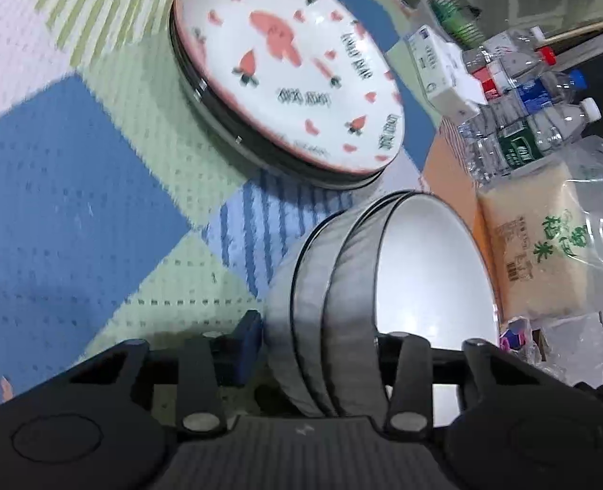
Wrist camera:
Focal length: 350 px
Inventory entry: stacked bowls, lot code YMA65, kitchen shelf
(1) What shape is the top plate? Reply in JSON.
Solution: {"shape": "round"}
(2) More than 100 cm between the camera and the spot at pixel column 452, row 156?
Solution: no
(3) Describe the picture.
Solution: A black gripper is around a tilted stack of bowls on a patchwork-patterned cloth, with plates, plastic bottles and a clear bag of pale contents nearby.
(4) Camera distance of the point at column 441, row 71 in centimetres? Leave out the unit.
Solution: 42.4
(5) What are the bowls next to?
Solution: The bowls are next to a stack of plates with a pink and red pattern on top.
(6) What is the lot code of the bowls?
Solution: Lot code YMA65
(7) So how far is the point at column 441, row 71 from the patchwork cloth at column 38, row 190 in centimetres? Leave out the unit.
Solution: 48.2
